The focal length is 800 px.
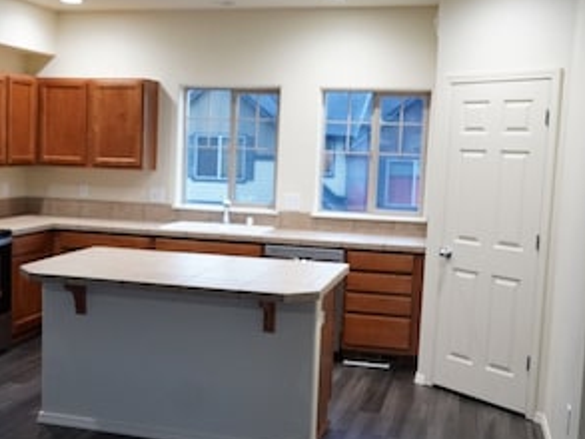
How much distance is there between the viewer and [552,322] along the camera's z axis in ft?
15.0

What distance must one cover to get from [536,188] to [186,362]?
7.35ft

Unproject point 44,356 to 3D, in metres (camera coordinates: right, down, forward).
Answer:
(-1.33, 0.74, 4.20)

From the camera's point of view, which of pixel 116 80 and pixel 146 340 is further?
pixel 116 80

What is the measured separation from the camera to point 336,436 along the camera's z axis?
170 inches

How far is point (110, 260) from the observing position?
14.3ft

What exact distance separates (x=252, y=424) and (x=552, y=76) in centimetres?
254

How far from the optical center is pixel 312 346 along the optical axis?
3884mm

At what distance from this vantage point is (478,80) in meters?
5.02

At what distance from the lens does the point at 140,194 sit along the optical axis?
6810 millimetres

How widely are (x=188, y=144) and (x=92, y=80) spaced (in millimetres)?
964

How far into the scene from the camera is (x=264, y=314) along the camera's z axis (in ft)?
12.8

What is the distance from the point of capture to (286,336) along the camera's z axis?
12.9ft

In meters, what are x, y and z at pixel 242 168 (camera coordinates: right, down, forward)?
(-0.43, -0.43, 6.75)

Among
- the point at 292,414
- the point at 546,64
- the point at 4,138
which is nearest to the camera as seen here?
the point at 292,414

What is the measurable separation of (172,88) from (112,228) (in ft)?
4.34

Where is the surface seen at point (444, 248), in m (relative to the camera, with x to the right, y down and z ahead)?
(0.96, 0.19, 5.26)

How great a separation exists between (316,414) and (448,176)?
1.90 m

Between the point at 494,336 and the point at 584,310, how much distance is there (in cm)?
162

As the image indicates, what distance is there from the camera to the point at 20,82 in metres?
6.28

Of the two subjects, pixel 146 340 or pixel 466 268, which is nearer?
pixel 146 340

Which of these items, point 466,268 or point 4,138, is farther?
point 4,138

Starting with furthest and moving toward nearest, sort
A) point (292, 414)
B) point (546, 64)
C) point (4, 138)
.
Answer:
point (4, 138) → point (546, 64) → point (292, 414)
